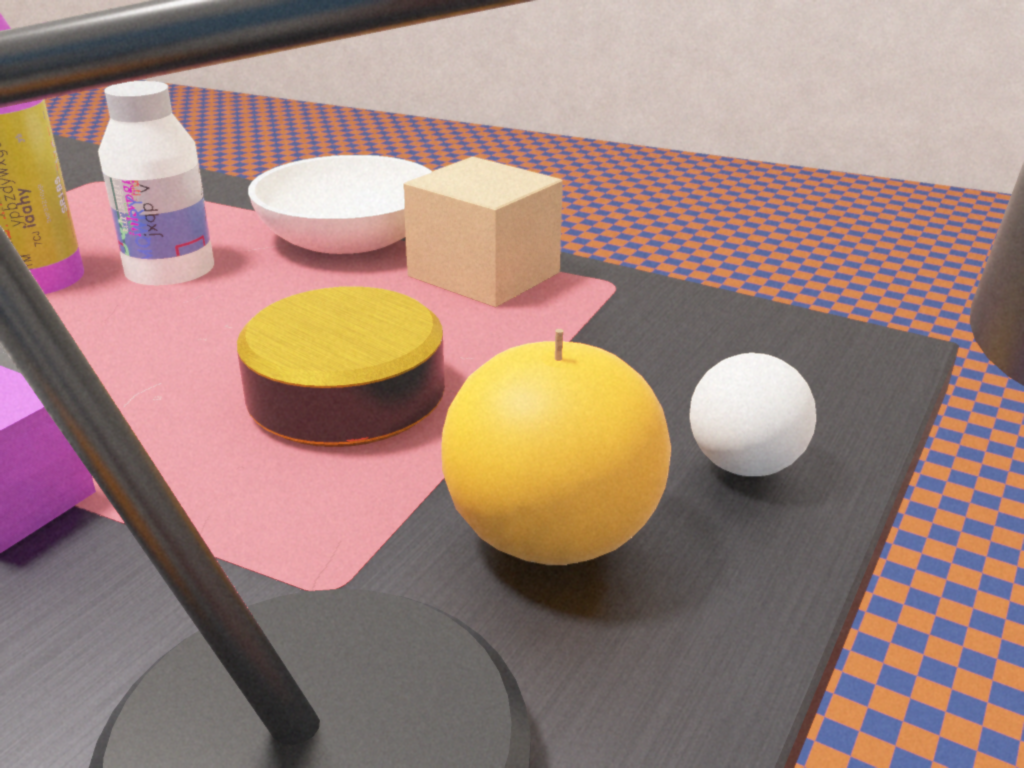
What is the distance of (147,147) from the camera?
0.489 meters

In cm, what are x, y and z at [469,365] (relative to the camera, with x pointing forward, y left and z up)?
(44.9, 2.0, 0.9)

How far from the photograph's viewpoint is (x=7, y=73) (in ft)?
0.530

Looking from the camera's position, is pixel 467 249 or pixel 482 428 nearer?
pixel 482 428

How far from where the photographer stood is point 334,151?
288.5 cm

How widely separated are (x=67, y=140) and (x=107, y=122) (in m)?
2.651

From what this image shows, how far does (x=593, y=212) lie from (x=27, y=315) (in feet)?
7.659

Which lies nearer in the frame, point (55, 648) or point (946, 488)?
point (55, 648)

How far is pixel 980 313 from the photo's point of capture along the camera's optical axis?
0.675 ft

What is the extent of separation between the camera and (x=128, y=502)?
0.207 metres

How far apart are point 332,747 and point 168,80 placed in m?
3.740

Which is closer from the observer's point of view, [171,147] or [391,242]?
[171,147]

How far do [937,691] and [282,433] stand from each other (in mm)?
1003

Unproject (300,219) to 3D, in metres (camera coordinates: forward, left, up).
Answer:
(0.521, 0.113, 0.088)

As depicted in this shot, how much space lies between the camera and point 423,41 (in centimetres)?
308.9

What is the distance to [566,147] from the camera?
293.2 cm

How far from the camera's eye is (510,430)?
11.63 inches
